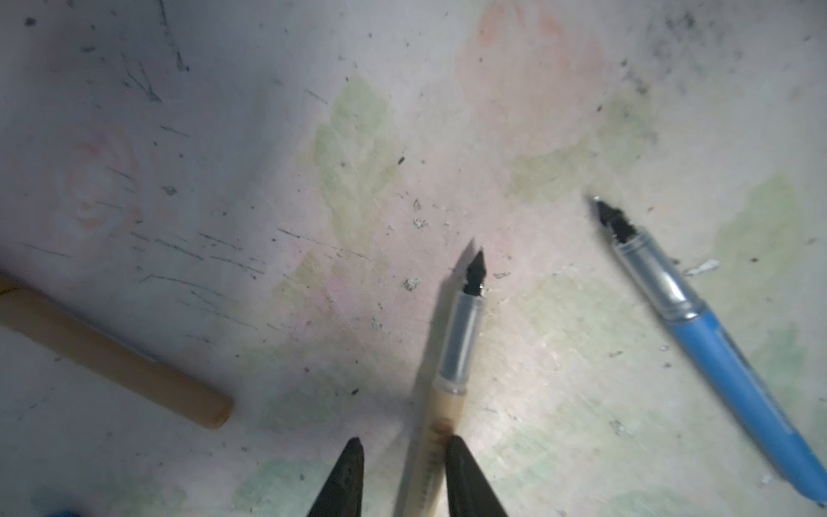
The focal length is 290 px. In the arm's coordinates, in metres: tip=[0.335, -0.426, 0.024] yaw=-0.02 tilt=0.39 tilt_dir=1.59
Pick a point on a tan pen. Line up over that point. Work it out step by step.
Tan pen: pixel (449, 388)
Going straight down, the gripper lands at: (400, 427)
Error right in the image: about 0.017 m
Error up in the image: about 0.016 m
Image right, in the arm's axes = (cos(yaw), sin(yaw)) = (cos(-0.02), sin(-0.02)) = (1.000, -0.020)
Image up, in the arm's axes = (-sin(yaw), cos(yaw)) = (0.020, 1.000)
Move = error right * image right + error up * image up = 0.017 * (1.000, -0.020) + 0.016 * (0.020, 1.000) = (0.017, 0.016) m
Goal = tip + move = (0.335, -0.426) + (0.017, 0.016) = (0.352, -0.410) m
Length of the move = sqrt(0.017^2 + 0.016^2) = 0.023 m
Lined up before the move (within 0.02 m)? 0.023 >= 0.02, so no
